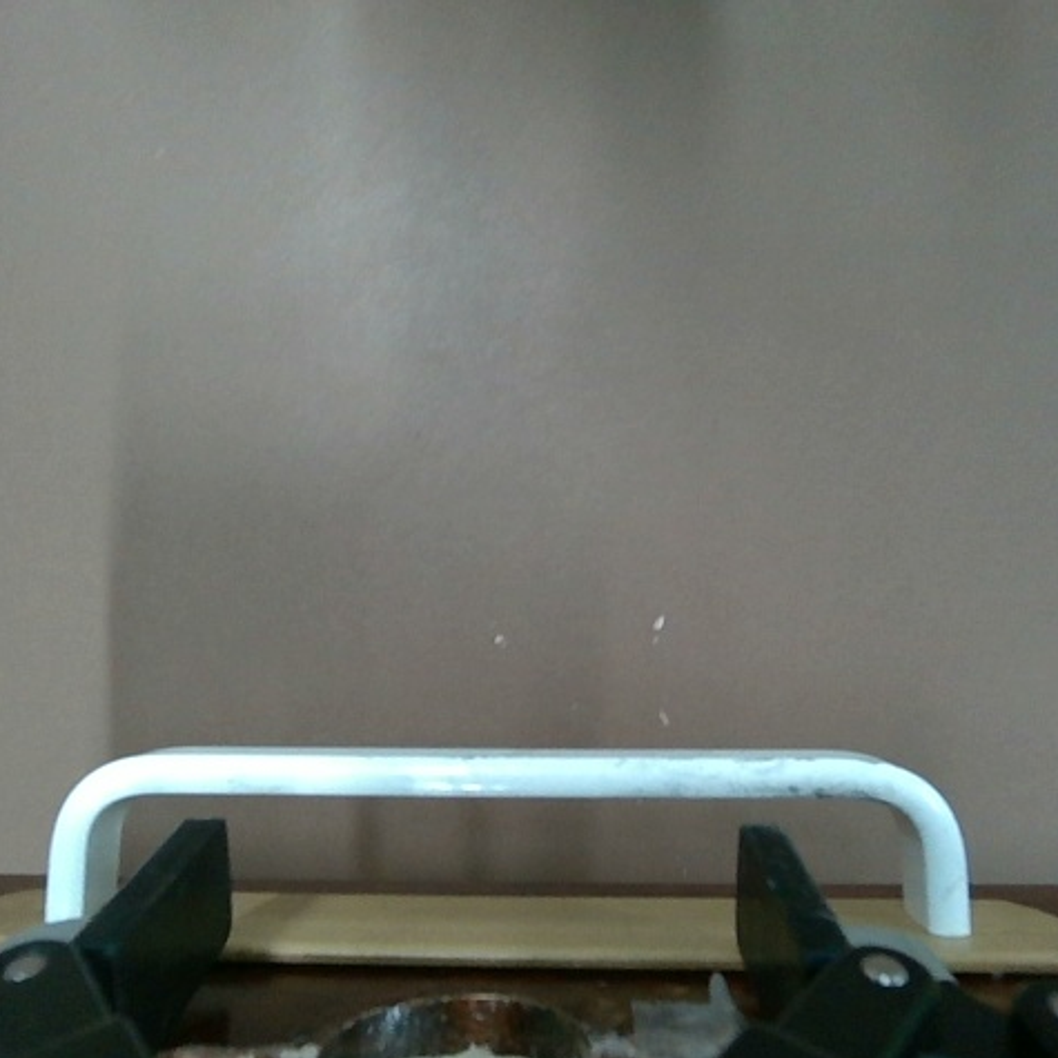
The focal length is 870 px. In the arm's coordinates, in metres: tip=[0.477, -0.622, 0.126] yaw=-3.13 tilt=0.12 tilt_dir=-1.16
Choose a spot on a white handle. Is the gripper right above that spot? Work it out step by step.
White handle: pixel (310, 774)
Where the gripper would land: (527, 733)
Gap right in the image ≈ -0.031 m
Gap up in the image ≈ 0.020 m, after correcting for the viewing angle (in raw pixels, the point is below the landing spot)
Image right, in the arm's axes = (cos(yaw), sin(yaw)) = (cos(-3.13), sin(-3.13)) = (-1.000, -0.012)
Image up, in the arm's axes = (-sin(yaw), cos(yaw)) = (0.012, -1.000)
Move = gap right · image right + gap up · image up = -0.031 · (-1.000, -0.012) + 0.020 · (0.012, -1.000) = (0.031, -0.020) m
New position = tip + move = (0.477, -0.622) + (0.031, -0.020) = (0.508, -0.642) m
Length of the move = √(0.031² + (-0.020)²) = 0.037 m
Lined up (within 0.02 m)? 0.037 ≥ 0.02, so no
